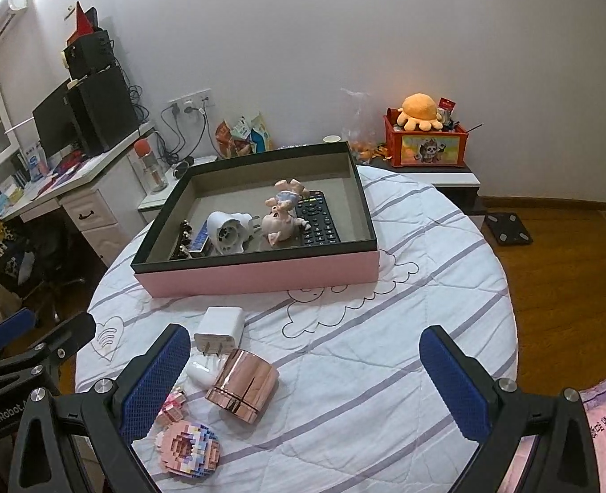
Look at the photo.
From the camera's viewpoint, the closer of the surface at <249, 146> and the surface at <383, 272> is the surface at <383, 272>.
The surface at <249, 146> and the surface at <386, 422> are 118.4 centimeters apart.
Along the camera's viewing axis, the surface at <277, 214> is 33.0 centimeters out.
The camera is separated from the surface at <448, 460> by 14.2 centimeters.
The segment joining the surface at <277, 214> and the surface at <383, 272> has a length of 14.1 centimeters.
